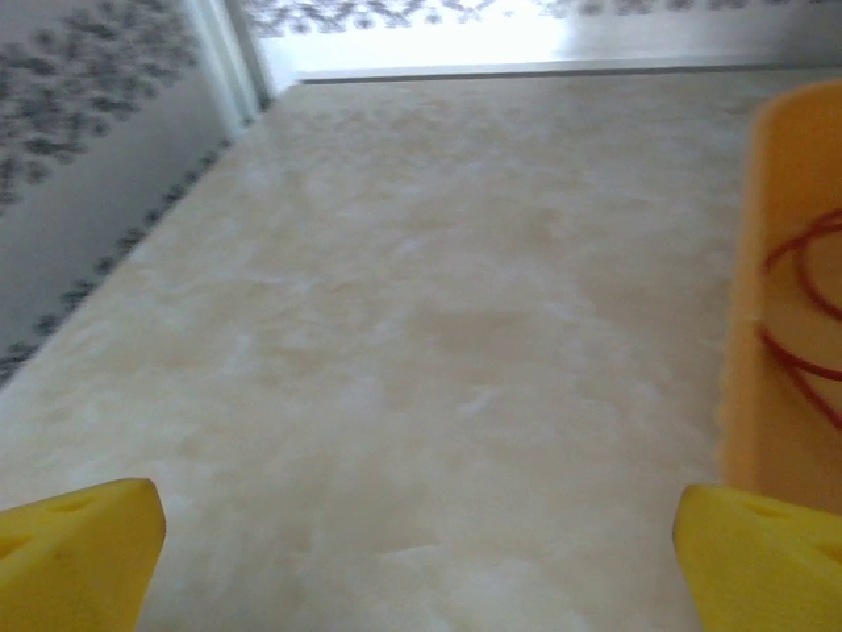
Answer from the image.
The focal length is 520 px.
The gap between the jaw tips and the orange tray near [782, 448] is about 5.8 inches.
